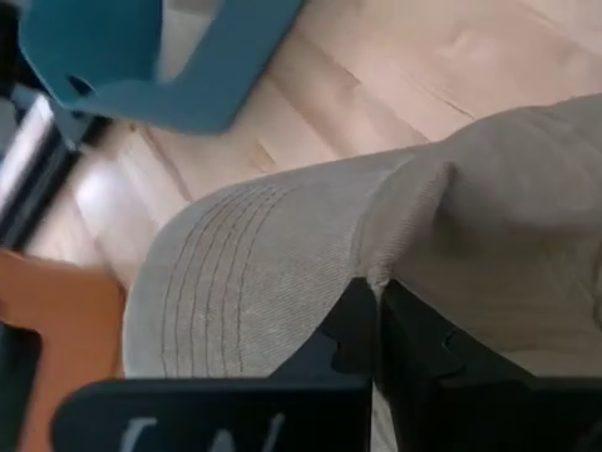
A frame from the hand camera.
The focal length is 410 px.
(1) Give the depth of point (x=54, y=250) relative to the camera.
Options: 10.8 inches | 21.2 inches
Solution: 21.2 inches
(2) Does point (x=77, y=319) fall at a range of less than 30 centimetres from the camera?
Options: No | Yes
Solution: No
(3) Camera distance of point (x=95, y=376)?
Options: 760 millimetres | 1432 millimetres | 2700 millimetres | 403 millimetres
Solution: 403 millimetres
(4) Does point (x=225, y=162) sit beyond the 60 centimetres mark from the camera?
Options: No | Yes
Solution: No
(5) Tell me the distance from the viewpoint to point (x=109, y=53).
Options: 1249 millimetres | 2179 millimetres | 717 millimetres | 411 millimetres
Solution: 411 millimetres
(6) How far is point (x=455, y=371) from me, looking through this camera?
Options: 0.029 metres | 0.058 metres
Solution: 0.058 metres
